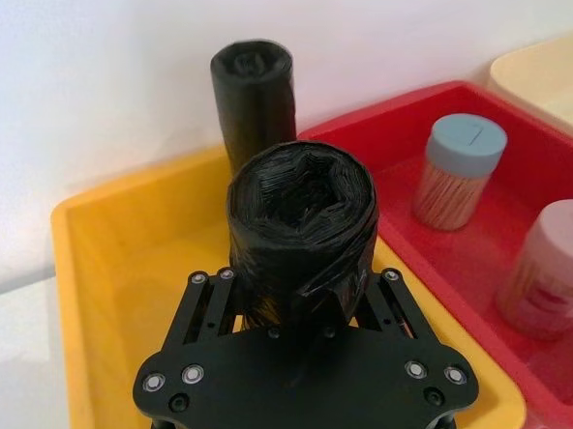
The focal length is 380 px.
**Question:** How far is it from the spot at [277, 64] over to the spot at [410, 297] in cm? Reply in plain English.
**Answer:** The spot at [277, 64] and the spot at [410, 297] are 12.8 cm apart.

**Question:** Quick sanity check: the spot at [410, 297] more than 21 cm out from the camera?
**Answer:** No.

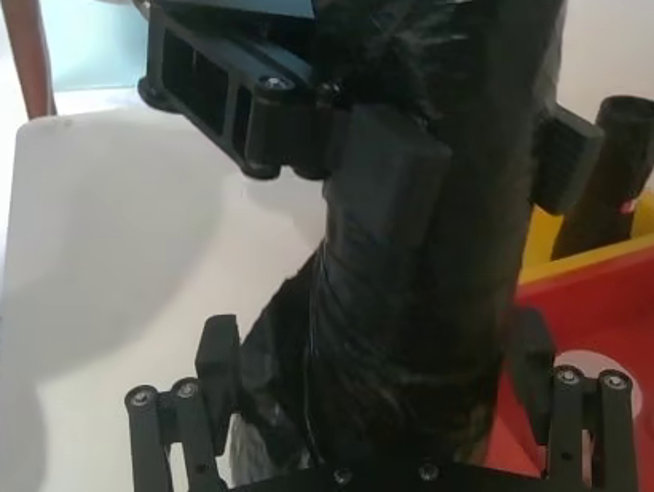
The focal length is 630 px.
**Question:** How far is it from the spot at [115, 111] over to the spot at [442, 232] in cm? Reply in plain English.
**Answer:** The spot at [115, 111] and the spot at [442, 232] are 65.1 cm apart.

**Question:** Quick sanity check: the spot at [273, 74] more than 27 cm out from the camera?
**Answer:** No.

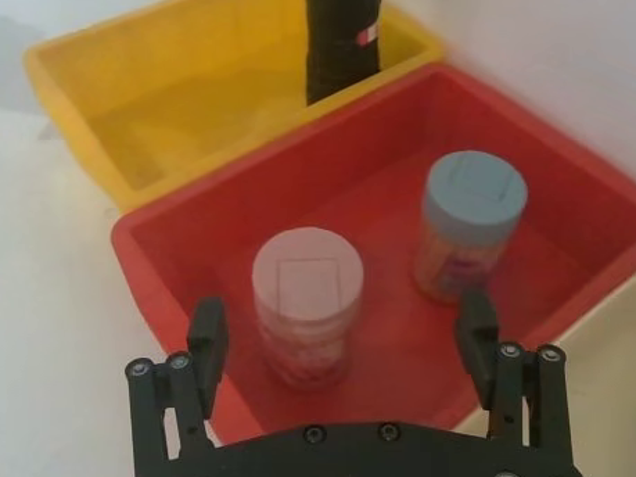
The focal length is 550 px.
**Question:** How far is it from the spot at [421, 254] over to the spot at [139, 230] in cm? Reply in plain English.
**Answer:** The spot at [421, 254] and the spot at [139, 230] are 15.2 cm apart.

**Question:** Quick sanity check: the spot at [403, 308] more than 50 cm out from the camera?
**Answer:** No.

